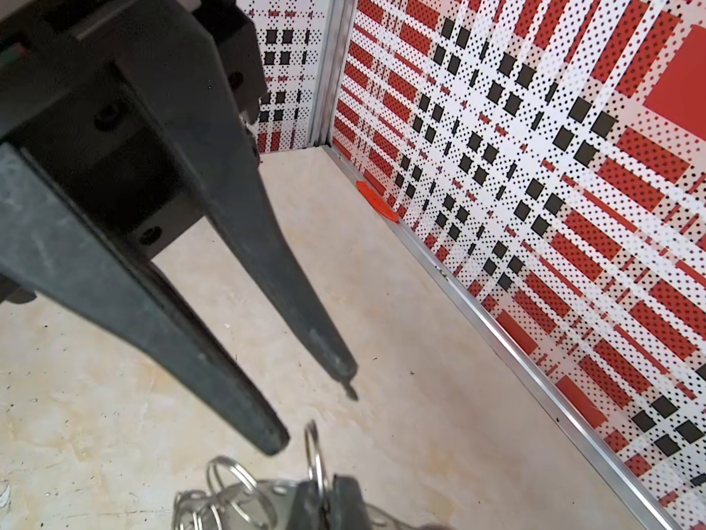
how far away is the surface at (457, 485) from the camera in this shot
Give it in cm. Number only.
44.8
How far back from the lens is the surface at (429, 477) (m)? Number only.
0.446
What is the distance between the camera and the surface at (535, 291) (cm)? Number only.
60.9
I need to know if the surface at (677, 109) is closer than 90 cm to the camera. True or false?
True.
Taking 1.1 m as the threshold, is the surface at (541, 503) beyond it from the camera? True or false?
False.
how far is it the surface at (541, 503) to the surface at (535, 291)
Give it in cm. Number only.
25.6
